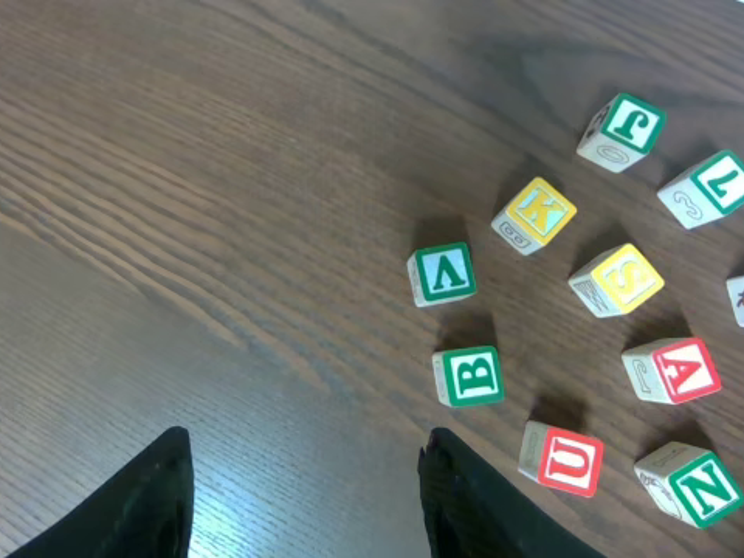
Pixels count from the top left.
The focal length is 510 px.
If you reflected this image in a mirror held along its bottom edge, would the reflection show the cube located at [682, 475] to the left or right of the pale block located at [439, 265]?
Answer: right
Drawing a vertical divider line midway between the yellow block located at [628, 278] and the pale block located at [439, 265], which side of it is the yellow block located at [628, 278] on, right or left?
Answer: right
